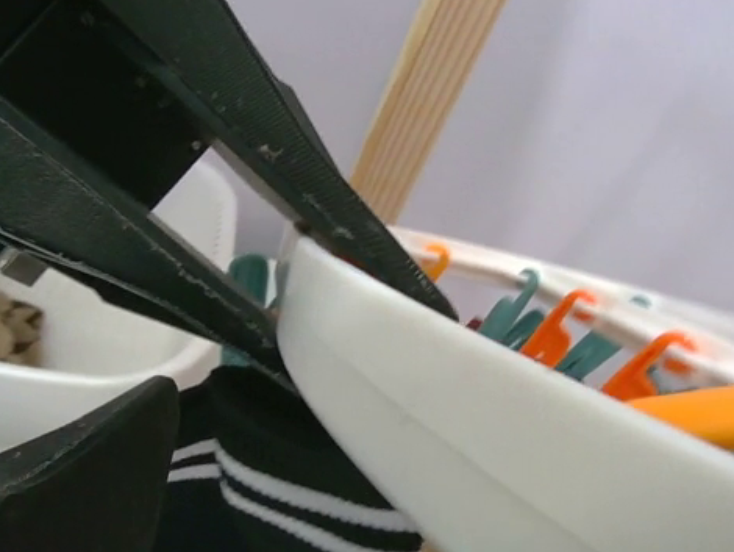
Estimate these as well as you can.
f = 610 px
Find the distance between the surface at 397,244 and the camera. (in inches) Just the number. 4.2
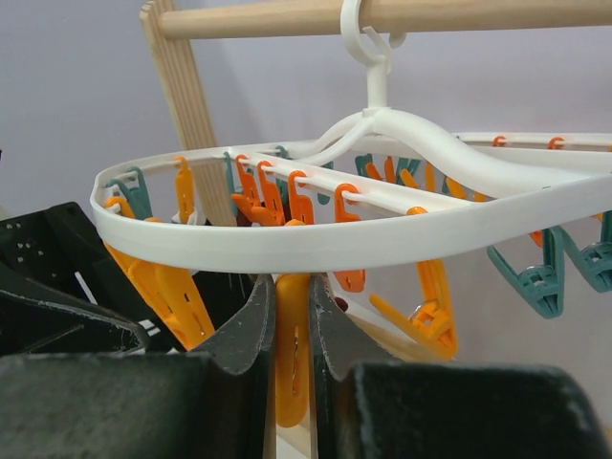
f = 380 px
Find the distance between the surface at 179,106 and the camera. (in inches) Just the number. 18.5
